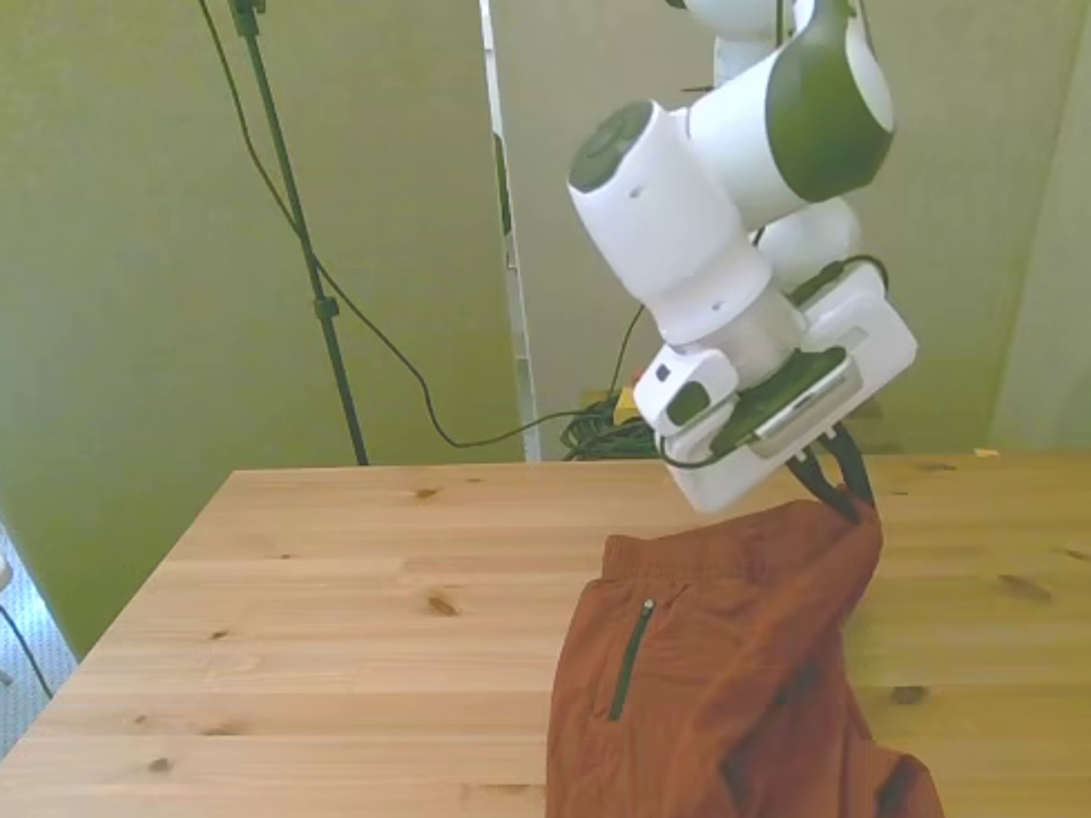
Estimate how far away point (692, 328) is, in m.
0.571
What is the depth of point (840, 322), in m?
0.608
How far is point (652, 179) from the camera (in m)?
0.518
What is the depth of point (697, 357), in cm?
58.6
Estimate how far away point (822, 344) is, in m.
0.613
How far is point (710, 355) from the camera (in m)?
0.579
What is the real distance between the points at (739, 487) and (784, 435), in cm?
4.9
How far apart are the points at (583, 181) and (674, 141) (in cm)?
5.9
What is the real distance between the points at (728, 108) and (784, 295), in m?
0.122
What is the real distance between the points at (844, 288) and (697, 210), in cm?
13.7
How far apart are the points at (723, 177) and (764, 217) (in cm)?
4.0
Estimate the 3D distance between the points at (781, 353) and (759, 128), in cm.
13.9
